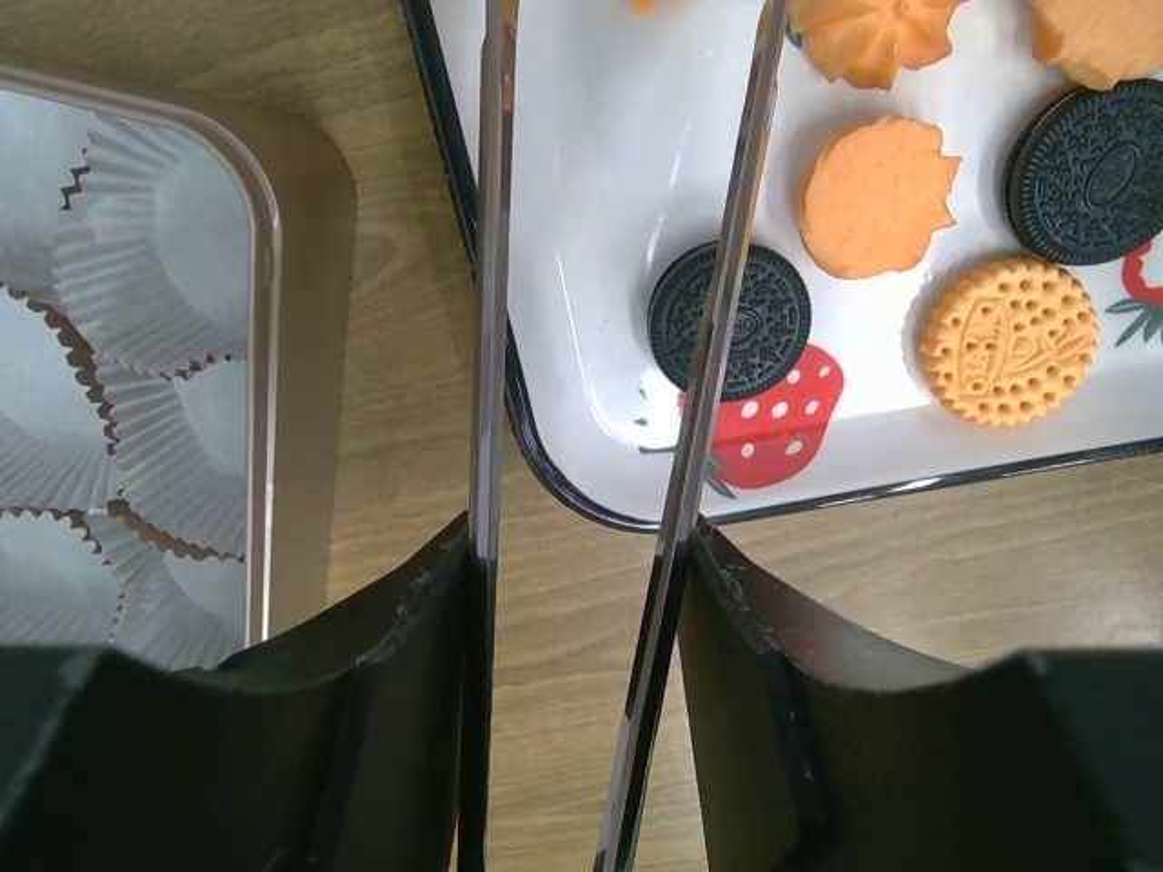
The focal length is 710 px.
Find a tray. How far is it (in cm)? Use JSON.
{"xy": [627, 99], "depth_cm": 18.8}
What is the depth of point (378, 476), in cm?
23.9
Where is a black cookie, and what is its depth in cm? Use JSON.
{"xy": [1083, 171], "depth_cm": 18.2}
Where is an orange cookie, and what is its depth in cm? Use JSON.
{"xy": [1011, 335], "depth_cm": 20.0}
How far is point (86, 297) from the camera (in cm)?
19.2
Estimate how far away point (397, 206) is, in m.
0.20
